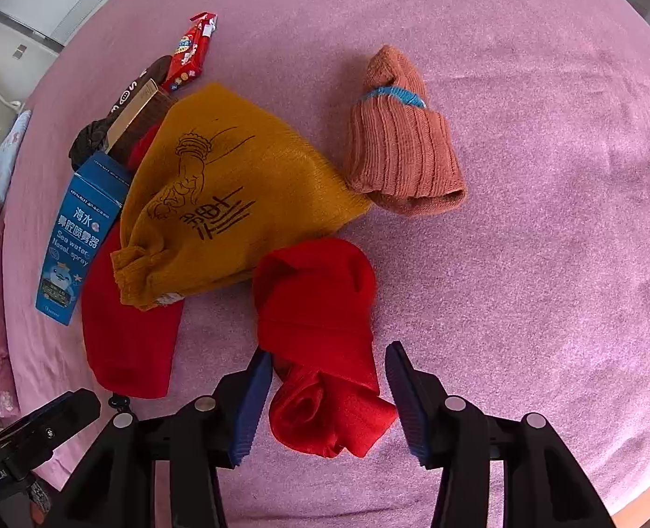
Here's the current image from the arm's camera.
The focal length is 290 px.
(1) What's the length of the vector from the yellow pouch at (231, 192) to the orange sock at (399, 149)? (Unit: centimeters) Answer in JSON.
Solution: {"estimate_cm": 8}
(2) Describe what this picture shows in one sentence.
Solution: Two black gripper fingers reach toward a bundled red cloth item on a pink fabric surface, near a mustard-yellow cloth item with a hand drawing on it, a ribbed salmon-colored knit item, a blue nasal spray box, a red wrapper and other small items.
